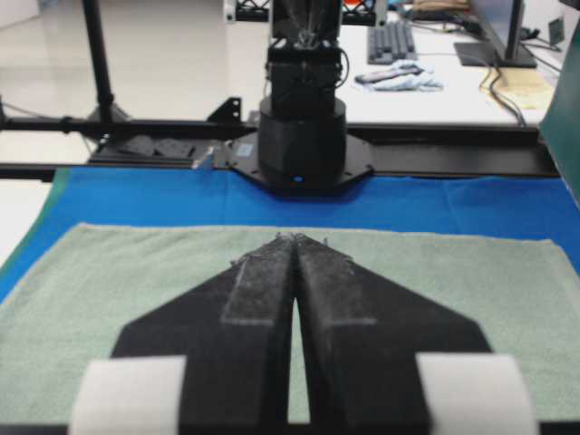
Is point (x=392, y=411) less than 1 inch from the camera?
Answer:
no
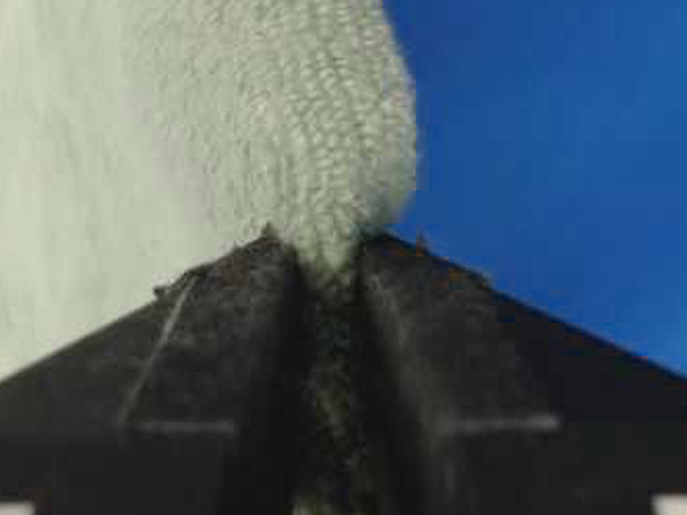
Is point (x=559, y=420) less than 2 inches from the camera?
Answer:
no
